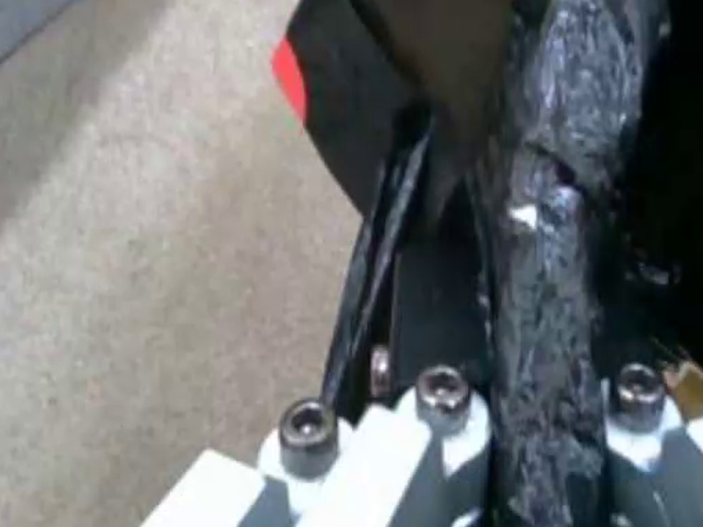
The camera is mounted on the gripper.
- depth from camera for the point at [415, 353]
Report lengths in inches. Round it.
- 4 in
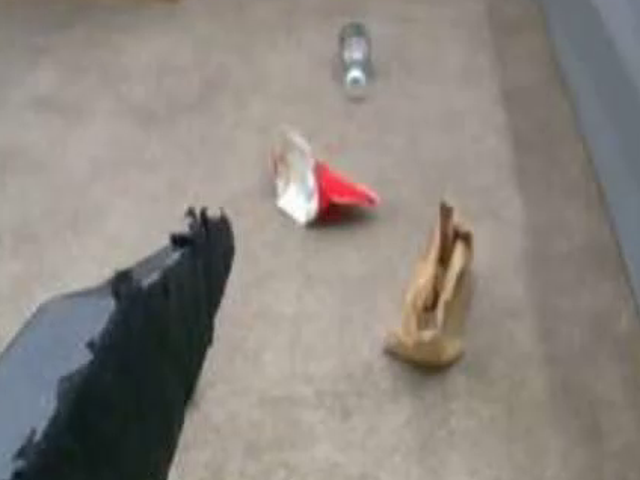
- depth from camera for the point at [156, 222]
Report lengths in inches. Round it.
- 39 in
